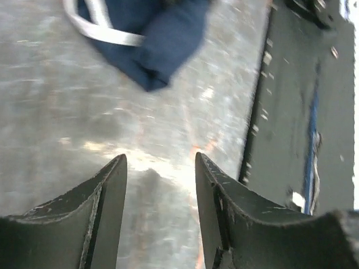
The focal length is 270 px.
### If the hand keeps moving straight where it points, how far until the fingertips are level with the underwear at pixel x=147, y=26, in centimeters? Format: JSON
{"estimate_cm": 9.4}

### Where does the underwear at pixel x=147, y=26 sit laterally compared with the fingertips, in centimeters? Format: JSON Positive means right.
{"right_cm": -1.0}

